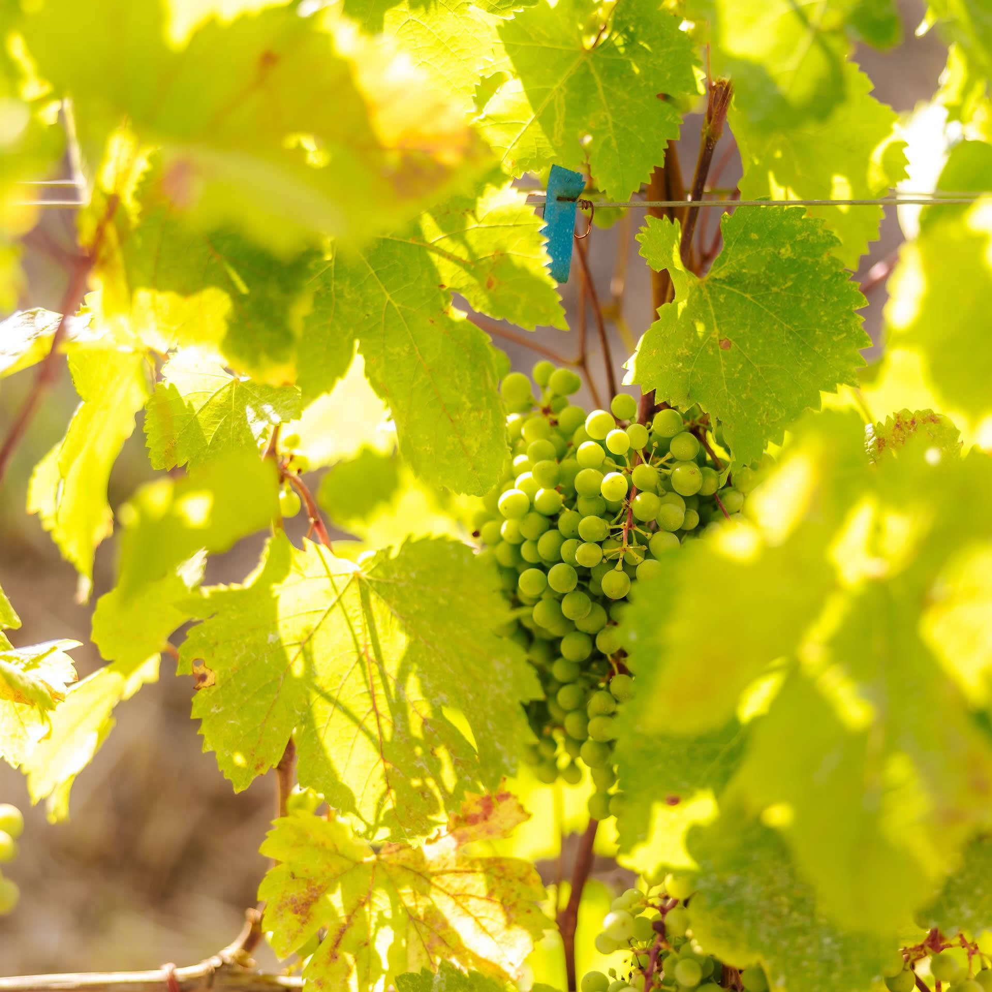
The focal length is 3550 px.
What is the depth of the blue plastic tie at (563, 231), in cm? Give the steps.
Opposite edges: (570, 170), (552, 277)
Actual size ≈ 4.7 cm
Apparent size = √((570 − 552)² + (277 − 170)²) = 109 px
Distance from the camera = focal length × actual size / apparent size = 3550 × 4.7 / 109 = 153.1 cm
